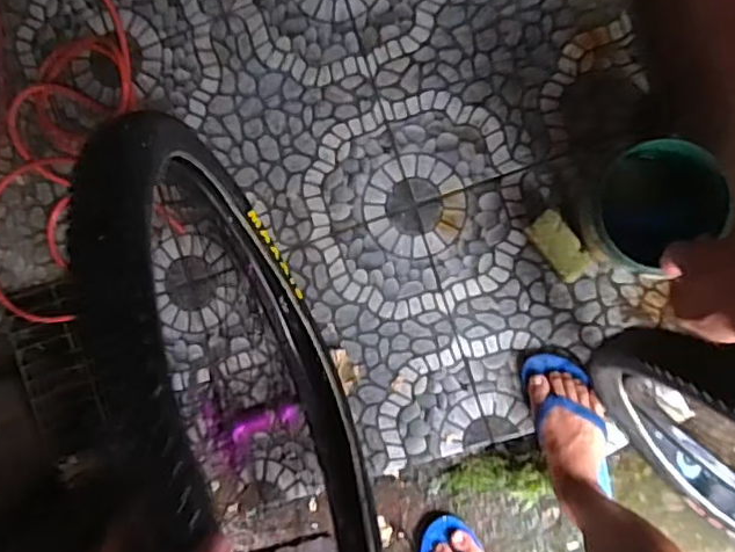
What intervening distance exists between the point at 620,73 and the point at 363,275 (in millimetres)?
500

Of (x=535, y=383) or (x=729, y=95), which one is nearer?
(x=729, y=95)

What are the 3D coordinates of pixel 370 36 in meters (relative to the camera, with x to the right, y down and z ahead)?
(0.004, -0.379, 1.075)

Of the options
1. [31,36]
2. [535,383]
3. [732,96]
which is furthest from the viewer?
[31,36]

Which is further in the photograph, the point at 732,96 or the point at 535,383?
the point at 535,383

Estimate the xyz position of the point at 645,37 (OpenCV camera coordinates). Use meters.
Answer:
(0.425, -0.365, 1.047)

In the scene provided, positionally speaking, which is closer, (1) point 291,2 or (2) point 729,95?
(2) point 729,95

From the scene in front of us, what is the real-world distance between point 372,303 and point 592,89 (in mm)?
472

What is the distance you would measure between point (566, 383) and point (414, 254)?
1.001 ft

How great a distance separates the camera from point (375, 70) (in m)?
1.08

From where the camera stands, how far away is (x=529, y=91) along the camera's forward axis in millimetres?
1054

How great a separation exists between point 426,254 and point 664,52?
0.47 m

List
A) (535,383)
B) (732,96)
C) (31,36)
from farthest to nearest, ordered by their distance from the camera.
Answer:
(31,36) → (535,383) → (732,96)

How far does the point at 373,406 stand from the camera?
43.11 inches

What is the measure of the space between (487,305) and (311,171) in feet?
1.17

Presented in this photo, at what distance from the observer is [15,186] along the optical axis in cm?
114.9

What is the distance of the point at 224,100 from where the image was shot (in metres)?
1.11

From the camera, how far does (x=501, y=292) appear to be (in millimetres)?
1066

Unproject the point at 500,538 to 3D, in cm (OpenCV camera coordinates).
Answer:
(21.9, 43.4, 111.8)

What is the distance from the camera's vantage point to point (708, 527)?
1.06m

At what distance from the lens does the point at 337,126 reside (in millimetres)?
1105

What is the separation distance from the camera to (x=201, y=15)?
110.6cm

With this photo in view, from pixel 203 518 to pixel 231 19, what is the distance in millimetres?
888
